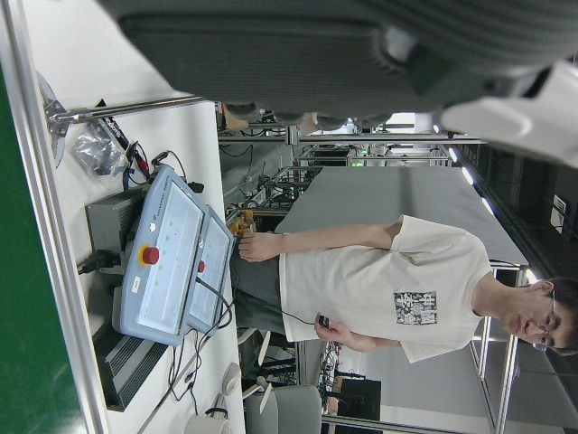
Q1. Which of point (411,107) and point (168,259) is the camera farther from?
A1. Point (168,259)

Q2. camera to point (346,232) distance pls
Answer in mm. Roughly is fine.
A2. 1207 mm

Q3. What's the camera depth reading for point (324,304) (mm)? Roughly is fine.
A3. 1210 mm

Q4. Using depth, how far is point (173,24) from point (346,232) (mm)? Roughly is fine.
A4. 1146 mm

Q5. Is point (173,24) more in the foreground than point (286,307)?
A5. Yes

Q6. So is point (200,123) further from the camera than 800 mm, would you say?
A6. Yes

Q7. If I drew a straight line from point (168,259) to point (324,304), how long would it be (mm)? Roughly is fine.
A7. 573 mm

